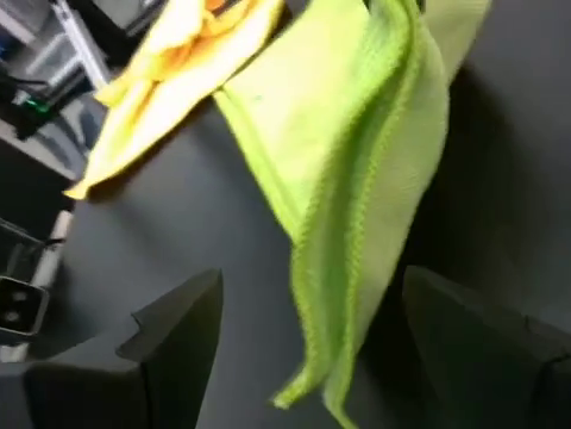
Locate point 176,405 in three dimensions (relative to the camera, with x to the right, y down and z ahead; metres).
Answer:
(-0.020, 0.036, 0.071)

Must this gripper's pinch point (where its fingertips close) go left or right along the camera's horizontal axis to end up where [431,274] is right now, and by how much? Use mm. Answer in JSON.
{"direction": "right", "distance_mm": 30}

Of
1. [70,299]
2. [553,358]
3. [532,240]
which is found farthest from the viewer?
[70,299]

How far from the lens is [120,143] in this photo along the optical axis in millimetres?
384

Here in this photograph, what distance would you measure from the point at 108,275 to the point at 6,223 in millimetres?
2437

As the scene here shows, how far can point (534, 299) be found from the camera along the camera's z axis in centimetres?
13.9

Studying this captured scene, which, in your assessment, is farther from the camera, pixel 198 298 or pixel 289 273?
pixel 289 273

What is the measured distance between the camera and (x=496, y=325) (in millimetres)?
71

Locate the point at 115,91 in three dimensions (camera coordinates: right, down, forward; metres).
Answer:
(-0.193, -0.140, 0.432)

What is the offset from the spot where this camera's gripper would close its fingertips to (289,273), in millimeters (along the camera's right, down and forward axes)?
(-6, 12, 95)

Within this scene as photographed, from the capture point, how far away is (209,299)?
8.9 cm

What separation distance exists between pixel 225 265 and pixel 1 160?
8.568 feet

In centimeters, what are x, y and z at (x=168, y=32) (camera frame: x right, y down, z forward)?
(-12.2, -18.9, 39.8)

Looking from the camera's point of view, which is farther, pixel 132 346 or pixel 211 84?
pixel 211 84

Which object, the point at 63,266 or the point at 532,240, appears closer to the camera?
the point at 532,240

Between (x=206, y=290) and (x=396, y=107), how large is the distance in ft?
0.22

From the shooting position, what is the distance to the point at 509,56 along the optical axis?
19.6cm

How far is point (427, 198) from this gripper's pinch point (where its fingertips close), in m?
0.10

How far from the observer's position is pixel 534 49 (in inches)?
7.48

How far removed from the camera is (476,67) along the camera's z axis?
204mm

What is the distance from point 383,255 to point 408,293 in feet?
0.05

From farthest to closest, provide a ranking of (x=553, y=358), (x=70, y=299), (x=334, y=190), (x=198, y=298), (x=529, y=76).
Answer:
(x=70, y=299), (x=529, y=76), (x=334, y=190), (x=198, y=298), (x=553, y=358)

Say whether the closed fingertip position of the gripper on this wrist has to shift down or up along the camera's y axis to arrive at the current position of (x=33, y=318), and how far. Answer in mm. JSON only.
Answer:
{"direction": "down", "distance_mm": 68}

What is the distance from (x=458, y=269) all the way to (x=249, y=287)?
0.11 metres

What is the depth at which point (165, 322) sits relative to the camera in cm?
7.1

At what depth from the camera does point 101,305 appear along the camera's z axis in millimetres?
285

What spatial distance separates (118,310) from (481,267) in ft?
0.77
